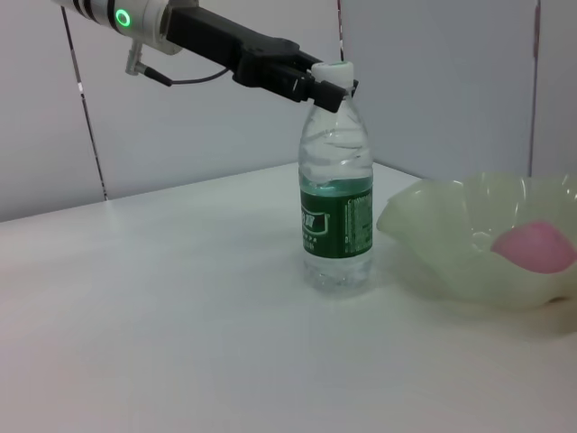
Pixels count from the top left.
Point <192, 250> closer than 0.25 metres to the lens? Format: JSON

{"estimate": false}

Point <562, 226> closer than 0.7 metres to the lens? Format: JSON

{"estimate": true}

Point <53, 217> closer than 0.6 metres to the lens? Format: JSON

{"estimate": false}

